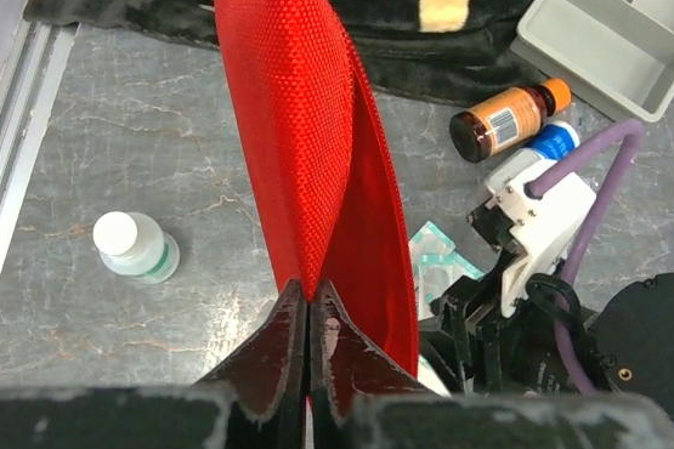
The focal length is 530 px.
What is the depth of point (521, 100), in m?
0.428
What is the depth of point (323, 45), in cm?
11.6
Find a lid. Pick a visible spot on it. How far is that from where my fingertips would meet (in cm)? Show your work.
Where the fingertips would meet: pixel (309, 292), depth ≈ 14.9 cm
Lid: pixel (117, 225), depth ≈ 33.8 cm
Ahead = object depth − fingertip depth = 33.8 − 14.9 = 18.9 cm
Right of the fingertips ≈ -12.7 cm
Down from the fingertips ≈ -1.9 cm
Total distance = √(ahead² + right² + down²) = √(18.9² + (-12.7)² + (-1.9)²) = 22.8 cm
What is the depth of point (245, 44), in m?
0.121
